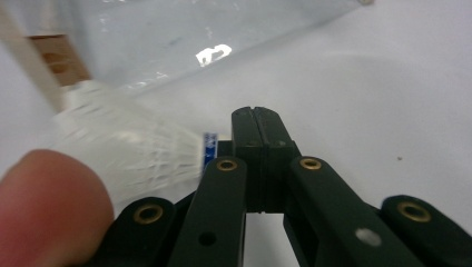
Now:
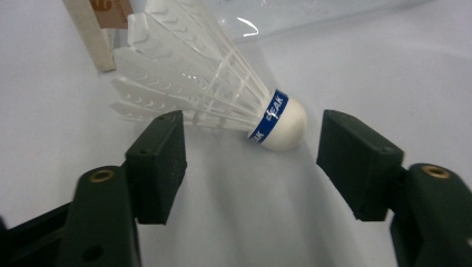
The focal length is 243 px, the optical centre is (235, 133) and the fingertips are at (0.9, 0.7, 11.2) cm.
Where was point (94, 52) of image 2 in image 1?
[57, 107]
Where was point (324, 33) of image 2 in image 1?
[258, 55]
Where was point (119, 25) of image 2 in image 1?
[77, 81]
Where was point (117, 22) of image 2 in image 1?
[75, 80]
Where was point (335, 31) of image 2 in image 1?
[267, 52]
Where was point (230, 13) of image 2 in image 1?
[176, 55]
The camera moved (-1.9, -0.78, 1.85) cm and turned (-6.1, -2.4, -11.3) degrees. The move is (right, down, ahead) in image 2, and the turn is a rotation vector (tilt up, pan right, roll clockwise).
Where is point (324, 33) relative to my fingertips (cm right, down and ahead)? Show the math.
Same point in image 1: (258, 55)
Lens distortion: small
With the camera's turn undone = (258, 55) rotated by (6.1, 2.4, 11.3) degrees = (288, 32)
Disparity in x = 288 - 324 = -36 px
Pixels from centre = 288 - 235 = 53 px
Depth = (focal length * move right - pixels from centre * move ahead) / disparity = (243 * (-1.9) - 53 * 1.85) / (-36) = (-461.7 - 98.05) / (-36) = -559.75 / (-36) = 15.5 cm
Right of the camera = (x - centre x) * depth / focal length = (324 - 235) * 15.5 / 243 = 5.7 cm
Down from the camera = (y - centre y) * depth / focal length = (33 - 133) * 15.5 / 243 = -6.4 cm
Offset = (right, down, depth) - fingertips = (5.7, -6.4, 15.5) - (0.9, 0.7, 11.2) = (4.8, -7.1, 4.3) cm
Would the fingertips close on that exact spot? no
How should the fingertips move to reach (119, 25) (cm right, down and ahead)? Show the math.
Same point in image 1: (77, 81)
Lens distortion: small
With the camera's turn undone = (77, 81) rotated by (6.1, 2.4, 11.3) degrees = (102, 25)
Disparity in x = 102 - 119 = -17 px
Pixels from centre = 102 - 235 = -133 px
Depth = (focal length * move right - pixels from centre * move ahead) / disparity = (243 * (-1.9) - (-133) * 1.85) / (-17) = (-461.7 - (-246.05)) / (-17) = -215.65 / (-17) = 12.7 cm
Right of the camera = (x - centre x) * depth / focal length = (119 - 235) * 12.7 / 243 = -6.1 cm
Down from the camera = (y - centre y) * depth / focal length = (25 - 133) * 12.7 / 243 = -5.6 cm
Offset = (right, down, depth) - fingertips = (-6.1, -5.6, 12.7) - (0.9, 0.7, 11.2) = (-7.0, -6.3, 1.5) cm
Would the fingertips close on that exact spot? no
